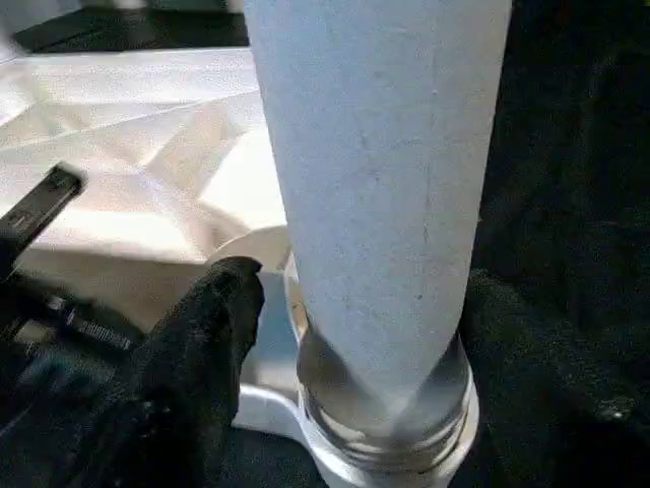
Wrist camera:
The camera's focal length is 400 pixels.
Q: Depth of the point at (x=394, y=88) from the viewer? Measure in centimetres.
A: 5.8 centimetres
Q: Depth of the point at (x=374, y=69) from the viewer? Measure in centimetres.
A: 5.7 centimetres
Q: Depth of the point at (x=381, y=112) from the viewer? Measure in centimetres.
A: 6.0 centimetres
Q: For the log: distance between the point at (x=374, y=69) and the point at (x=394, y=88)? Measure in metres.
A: 0.004 metres
